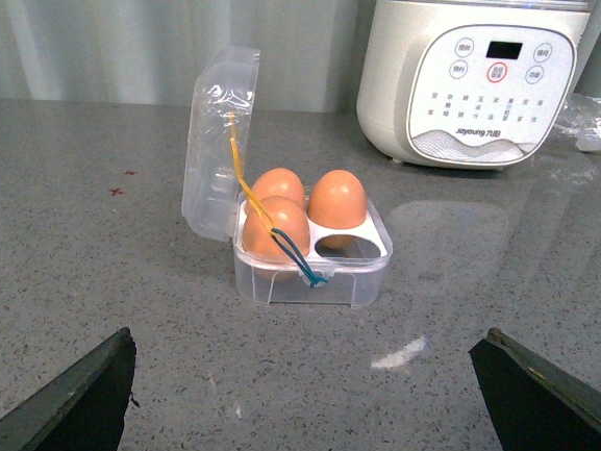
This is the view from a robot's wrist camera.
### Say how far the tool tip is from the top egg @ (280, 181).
Close to 19.7cm.

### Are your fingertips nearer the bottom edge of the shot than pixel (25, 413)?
No.

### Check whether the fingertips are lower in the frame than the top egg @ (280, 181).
Yes.

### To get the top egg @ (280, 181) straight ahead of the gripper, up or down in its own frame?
Shift down.

